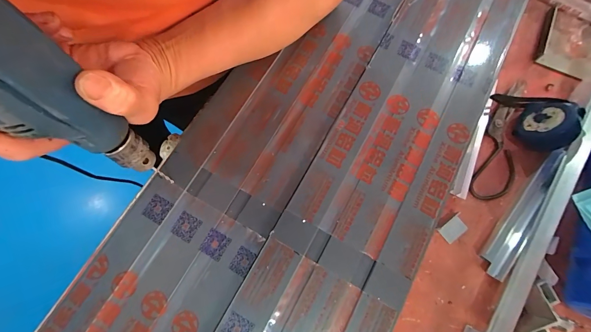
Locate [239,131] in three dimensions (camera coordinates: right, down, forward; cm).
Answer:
(-6.3, -3.8, 31.9)

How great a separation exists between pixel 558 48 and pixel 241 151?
1.712 ft

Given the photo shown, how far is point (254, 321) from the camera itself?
0.837 feet

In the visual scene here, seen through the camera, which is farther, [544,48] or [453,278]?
[544,48]

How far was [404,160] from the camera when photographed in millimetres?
300

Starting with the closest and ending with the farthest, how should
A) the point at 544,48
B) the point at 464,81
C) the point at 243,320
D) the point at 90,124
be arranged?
the point at 90,124 < the point at 243,320 < the point at 464,81 < the point at 544,48

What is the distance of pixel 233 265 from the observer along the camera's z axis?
27.7cm

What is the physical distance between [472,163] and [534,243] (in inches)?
4.49

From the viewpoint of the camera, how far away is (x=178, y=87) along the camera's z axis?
0.907ft

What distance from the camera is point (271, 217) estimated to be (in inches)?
11.48

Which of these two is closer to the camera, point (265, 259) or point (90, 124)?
point (90, 124)

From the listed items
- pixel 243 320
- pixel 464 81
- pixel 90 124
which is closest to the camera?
pixel 90 124

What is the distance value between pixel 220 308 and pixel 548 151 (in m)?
0.45

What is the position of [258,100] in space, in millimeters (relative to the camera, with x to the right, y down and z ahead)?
(-44, -76, 331)

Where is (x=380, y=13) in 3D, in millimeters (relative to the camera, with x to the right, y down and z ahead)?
(108, -195, 364)

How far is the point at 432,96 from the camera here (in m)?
0.33

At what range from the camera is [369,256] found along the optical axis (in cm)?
27.4

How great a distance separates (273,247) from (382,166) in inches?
5.51

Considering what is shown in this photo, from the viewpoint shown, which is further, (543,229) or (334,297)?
(543,229)

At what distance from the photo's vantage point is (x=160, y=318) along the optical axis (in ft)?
0.86

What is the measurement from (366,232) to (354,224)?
1.4 centimetres

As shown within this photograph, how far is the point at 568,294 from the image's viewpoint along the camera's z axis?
336 millimetres

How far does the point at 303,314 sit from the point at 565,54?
54.0cm
